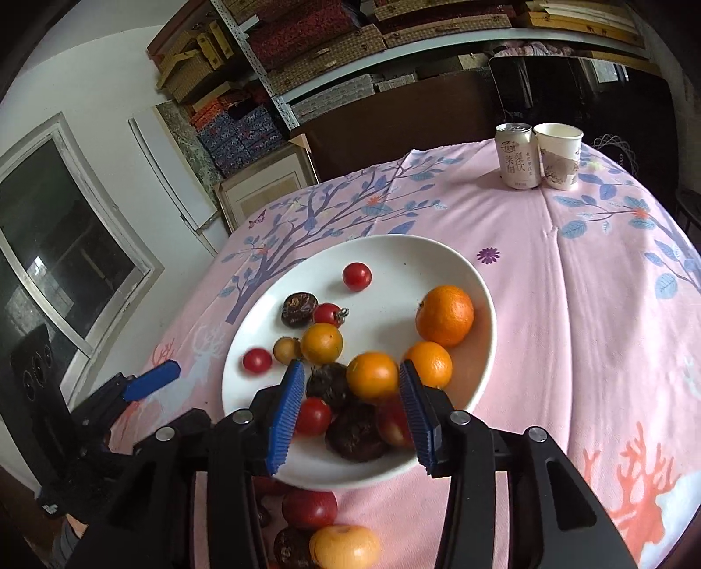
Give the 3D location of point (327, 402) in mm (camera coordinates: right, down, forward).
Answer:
(-19, 75, 184)

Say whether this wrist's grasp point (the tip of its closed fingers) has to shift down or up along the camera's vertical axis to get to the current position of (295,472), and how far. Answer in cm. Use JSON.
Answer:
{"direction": "down", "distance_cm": 8.6}

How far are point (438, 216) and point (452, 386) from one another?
0.815 ft

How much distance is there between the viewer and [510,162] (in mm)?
290

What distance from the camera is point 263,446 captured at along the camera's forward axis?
0.07 meters

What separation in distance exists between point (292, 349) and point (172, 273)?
1.31 metres

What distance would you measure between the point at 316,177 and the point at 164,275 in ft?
3.00

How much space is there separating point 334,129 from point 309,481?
124.3cm

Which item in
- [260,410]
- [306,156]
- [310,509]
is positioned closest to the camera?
[260,410]

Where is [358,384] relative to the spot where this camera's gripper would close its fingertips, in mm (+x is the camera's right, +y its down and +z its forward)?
(2, 16, 28)

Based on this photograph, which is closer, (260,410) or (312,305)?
(260,410)

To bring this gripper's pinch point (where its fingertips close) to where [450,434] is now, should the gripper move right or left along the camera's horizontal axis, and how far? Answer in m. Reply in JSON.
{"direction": "right", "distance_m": 0.030}

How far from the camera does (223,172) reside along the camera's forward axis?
1.40m

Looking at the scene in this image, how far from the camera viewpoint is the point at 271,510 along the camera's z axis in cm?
16.1

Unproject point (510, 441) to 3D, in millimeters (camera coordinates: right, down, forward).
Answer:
(52, 47, 69)

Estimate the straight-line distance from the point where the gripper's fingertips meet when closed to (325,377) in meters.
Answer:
0.07

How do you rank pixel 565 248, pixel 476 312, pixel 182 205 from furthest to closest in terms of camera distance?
pixel 182 205
pixel 565 248
pixel 476 312

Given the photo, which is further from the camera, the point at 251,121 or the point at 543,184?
the point at 251,121

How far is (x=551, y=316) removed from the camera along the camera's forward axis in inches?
7.08

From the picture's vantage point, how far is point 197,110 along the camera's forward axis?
110.3 centimetres

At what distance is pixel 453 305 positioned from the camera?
0.582ft

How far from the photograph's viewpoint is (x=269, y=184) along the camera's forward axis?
123.1 cm

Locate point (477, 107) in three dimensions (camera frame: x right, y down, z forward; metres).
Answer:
(0.485, -0.746, 0.770)

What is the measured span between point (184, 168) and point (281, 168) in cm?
62.6

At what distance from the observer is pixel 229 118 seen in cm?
113.1

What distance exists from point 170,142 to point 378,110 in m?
1.15

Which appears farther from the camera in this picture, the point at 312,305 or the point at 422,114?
the point at 422,114
